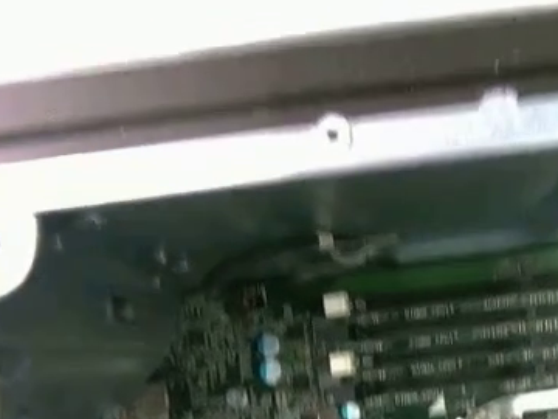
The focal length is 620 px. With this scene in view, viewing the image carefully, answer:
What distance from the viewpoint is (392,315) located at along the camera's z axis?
221 millimetres

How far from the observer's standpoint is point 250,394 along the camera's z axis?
0.223 metres

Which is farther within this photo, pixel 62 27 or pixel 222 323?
pixel 62 27

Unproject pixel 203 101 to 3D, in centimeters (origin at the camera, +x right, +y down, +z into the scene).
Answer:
(-1.0, -1.4, 8.7)

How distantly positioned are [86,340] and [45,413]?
0.017 meters

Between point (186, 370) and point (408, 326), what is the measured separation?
0.274 feet

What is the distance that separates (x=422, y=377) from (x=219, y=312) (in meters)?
0.079

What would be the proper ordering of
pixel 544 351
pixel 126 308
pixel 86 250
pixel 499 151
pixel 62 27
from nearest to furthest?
pixel 499 151 → pixel 86 250 → pixel 126 308 → pixel 544 351 → pixel 62 27

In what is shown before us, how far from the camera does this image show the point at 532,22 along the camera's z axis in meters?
0.083

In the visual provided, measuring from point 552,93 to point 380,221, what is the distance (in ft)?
0.331

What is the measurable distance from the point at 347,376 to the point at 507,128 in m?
0.148

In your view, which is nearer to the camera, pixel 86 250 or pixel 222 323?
pixel 86 250

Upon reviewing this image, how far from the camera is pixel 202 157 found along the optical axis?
8.6cm

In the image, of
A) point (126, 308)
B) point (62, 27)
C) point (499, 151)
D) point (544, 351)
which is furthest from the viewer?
point (62, 27)

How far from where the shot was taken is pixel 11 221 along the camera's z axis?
89 mm

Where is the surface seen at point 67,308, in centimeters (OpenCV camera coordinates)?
(-4.0, 1.9, 12.2)

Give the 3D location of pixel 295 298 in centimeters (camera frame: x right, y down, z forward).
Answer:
(0.6, 3.3, 22.9)

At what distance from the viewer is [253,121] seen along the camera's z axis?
0.284 ft

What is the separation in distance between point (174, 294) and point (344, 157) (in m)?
0.115

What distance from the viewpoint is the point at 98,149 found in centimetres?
8.9

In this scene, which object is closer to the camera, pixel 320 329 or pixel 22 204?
pixel 22 204

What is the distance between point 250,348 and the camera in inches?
8.94

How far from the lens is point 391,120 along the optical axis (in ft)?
0.276
